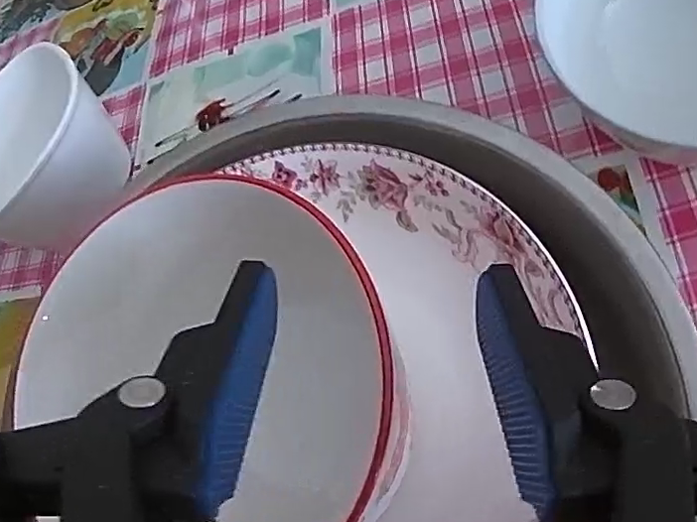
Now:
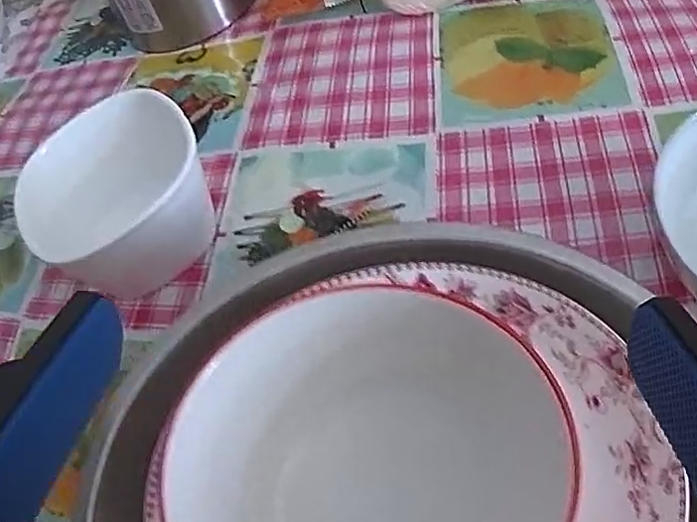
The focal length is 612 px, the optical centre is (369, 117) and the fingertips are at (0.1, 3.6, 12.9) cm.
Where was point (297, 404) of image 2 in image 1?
[151, 328]
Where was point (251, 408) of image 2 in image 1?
[110, 339]
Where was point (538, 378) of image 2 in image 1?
[344, 260]
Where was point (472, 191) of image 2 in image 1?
[369, 65]
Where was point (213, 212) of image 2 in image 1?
[126, 147]
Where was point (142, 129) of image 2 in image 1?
[38, 85]
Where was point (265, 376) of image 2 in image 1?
[111, 302]
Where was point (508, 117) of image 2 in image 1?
out of view
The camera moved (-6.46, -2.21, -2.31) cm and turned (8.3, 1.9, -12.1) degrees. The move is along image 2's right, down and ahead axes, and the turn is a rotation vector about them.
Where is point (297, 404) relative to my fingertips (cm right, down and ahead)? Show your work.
Same point in image 1: (151, 328)
Lens distortion: significant, but it mostly cancels in the depth
Without the rotation = (151, 328) rotated by (-8.3, -1.9, 12.1) degrees = (62, 378)
Shift in x = 62 - 297 = -235 px
Pixels from centre = 62 - 369 = -307 px
Depth = (focal length * move right - pixels from centre * move ahead) / shift = (612 * (-6.46) - (-307) * (-2.31)) / (-235) = (-3953.52 - 709.17) / (-235) = -4662.69 / (-235) = 19.8 cm
Right of the camera ≈ -2.5 cm
Down from the camera ≈ 10.1 cm
From the fingertips = (right, down, depth) - fingertips = (-2.5, 10.1, 19.8) - (0.1, 3.6, 12.9) = (-2.6, 6.5, 6.9) cm
Is that point where the fingertips would close? no
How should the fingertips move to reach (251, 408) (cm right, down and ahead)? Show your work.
Same point in image 1: (110, 339)
Lens distortion: too large to triangulate
Depth ≈ 18.3 cm
Right of the camera ≈ -3.9 cm
Down from the camera ≈ 9.6 cm
From the fingertips = (right, down, depth) - fingertips = (-3.9, 9.6, 18.3) - (0.1, 3.6, 12.9) = (-4.0, 6.0, 5.4) cm
Is that point where the fingertips would close? no
